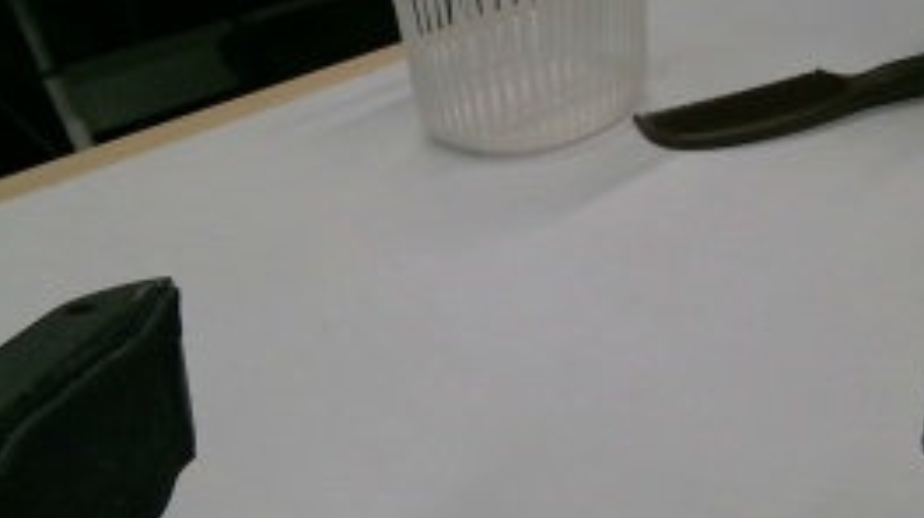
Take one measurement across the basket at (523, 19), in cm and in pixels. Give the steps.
True size ≈ 11.6 cm
Edges: (400, 19), (642, 19)
Size in pixels = 642 - 400 = 242 px
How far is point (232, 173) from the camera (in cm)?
39.6
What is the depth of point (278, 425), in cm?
23.8
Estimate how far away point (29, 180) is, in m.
0.441
